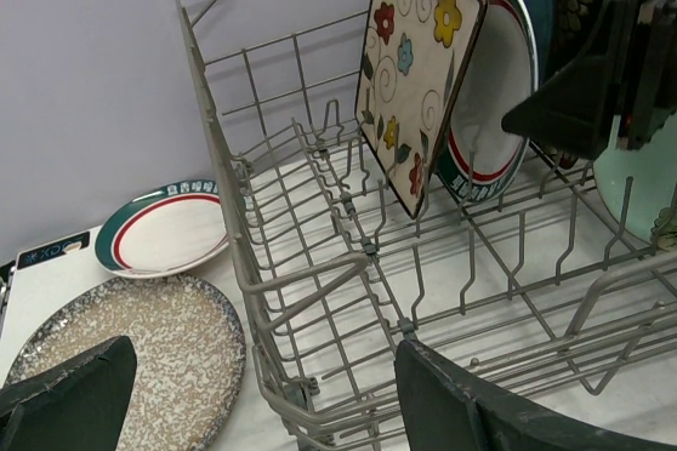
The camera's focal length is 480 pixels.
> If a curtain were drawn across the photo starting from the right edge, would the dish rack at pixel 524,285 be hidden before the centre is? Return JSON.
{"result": "yes"}
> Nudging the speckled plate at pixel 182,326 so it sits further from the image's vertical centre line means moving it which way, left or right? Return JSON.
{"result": "left"}
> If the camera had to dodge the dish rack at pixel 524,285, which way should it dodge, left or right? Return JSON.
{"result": "left"}
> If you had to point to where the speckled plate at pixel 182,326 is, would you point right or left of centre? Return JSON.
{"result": "left"}
